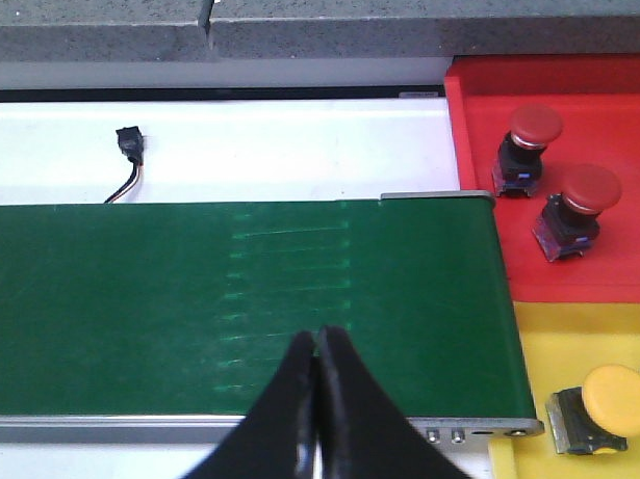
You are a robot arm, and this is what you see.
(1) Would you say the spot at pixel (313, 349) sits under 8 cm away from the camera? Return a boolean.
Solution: False
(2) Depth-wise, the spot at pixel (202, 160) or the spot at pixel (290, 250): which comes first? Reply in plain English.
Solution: The spot at pixel (290, 250) is closer to the camera.
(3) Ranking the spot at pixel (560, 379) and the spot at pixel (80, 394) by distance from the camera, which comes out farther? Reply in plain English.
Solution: It's the spot at pixel (560, 379).
